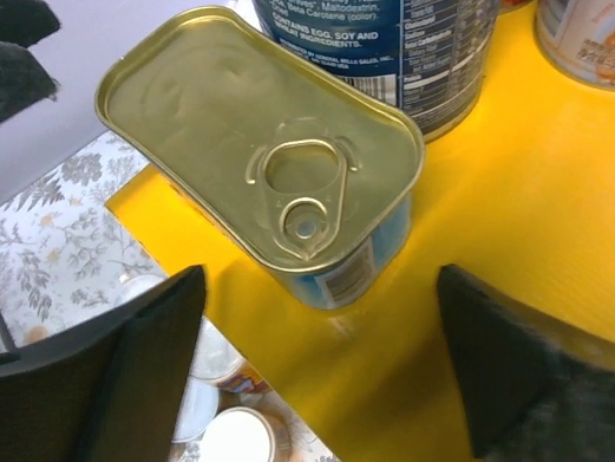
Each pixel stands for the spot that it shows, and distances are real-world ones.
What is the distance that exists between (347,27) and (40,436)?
10.9 cm

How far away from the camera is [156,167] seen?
0.126 meters

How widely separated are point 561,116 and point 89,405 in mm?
176

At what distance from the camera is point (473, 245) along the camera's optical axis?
156 mm

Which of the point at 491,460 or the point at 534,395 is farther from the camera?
the point at 491,460

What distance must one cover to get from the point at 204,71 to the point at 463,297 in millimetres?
99

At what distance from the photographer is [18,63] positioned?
0.116 m

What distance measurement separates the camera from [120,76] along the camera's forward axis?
0.473 ft

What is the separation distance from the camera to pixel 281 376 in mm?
149

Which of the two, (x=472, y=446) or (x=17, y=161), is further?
(x=17, y=161)

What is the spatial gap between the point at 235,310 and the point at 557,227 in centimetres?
11.4

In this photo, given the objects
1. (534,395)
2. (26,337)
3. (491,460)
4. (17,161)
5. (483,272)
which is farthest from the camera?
(17,161)

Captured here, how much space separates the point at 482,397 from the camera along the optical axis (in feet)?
0.349

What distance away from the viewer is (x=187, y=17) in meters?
0.148

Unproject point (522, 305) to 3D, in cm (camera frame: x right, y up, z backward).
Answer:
(4.9, -1.7, -10.4)

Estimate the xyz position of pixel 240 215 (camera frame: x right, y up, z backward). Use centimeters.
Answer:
(-1.7, 0.4, -11.6)

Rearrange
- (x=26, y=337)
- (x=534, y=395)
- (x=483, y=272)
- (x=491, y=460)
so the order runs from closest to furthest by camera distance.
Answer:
(x=534, y=395), (x=491, y=460), (x=483, y=272), (x=26, y=337)

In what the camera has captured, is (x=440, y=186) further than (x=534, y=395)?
Yes

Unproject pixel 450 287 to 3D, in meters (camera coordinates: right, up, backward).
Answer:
(0.041, -0.016, -0.133)

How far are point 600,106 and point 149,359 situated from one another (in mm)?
175

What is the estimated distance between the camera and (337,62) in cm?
13.2

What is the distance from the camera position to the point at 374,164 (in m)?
0.117

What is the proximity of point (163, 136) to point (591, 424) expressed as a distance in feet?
0.386
